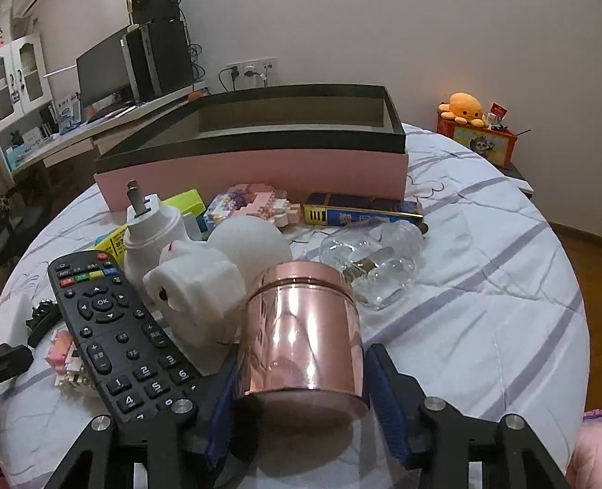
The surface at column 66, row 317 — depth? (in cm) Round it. 10
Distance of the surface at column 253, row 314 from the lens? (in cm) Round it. 10
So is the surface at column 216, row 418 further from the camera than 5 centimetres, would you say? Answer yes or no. yes
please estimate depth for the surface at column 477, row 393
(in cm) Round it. 9
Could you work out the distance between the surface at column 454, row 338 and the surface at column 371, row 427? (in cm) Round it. 6
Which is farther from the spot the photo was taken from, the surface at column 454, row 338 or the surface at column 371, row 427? surface at column 454, row 338
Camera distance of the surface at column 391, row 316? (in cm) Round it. 13
